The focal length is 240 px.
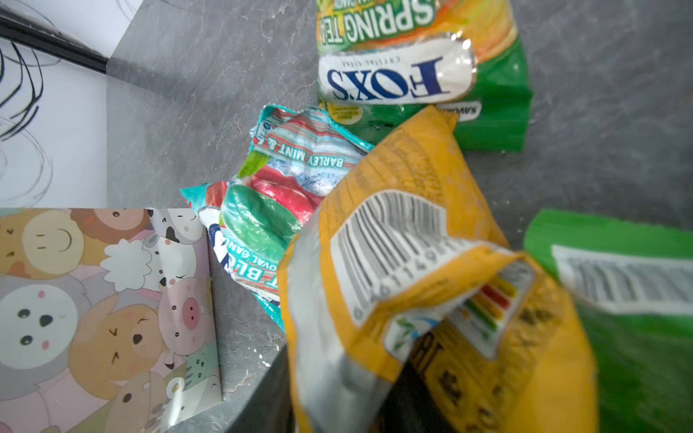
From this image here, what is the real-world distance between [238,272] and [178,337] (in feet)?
0.486

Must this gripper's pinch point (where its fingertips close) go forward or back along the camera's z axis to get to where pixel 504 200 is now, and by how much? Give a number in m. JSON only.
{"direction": "forward", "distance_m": 0.027}

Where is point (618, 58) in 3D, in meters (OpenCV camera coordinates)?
(0.115, -0.060, 0.100)

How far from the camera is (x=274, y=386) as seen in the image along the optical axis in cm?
6.8

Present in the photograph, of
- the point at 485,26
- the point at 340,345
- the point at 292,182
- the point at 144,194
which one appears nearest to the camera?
the point at 340,345

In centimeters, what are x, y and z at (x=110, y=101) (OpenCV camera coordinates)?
(-52.3, -24.2, 55.4)

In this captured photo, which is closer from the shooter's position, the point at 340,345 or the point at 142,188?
the point at 340,345

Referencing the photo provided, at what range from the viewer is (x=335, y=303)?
0.062 meters

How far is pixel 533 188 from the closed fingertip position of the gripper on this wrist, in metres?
0.113

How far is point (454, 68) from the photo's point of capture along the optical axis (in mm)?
103

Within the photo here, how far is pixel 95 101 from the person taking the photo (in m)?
0.613

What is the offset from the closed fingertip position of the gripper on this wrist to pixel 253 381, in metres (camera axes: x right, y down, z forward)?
(-0.084, 0.100, 0.140)

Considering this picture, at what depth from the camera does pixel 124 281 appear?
0.206 metres

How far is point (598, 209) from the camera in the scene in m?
0.102

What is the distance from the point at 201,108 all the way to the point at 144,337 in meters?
0.244

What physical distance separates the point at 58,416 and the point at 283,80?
0.276 metres

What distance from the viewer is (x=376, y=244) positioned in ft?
0.214

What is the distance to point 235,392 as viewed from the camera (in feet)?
0.831

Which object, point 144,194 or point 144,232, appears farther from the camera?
point 144,194

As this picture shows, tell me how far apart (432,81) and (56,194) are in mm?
814

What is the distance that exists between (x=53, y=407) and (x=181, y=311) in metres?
0.091

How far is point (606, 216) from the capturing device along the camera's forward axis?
10.1 centimetres

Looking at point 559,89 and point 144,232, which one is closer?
point 559,89

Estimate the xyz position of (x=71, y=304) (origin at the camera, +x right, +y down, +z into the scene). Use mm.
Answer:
(-193, 60, 175)

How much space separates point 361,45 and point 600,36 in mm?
102

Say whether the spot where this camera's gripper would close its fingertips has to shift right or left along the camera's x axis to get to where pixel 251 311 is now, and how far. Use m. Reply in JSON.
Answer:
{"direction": "left", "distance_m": 0.088}

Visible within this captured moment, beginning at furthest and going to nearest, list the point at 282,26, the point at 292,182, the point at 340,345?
the point at 282,26, the point at 292,182, the point at 340,345
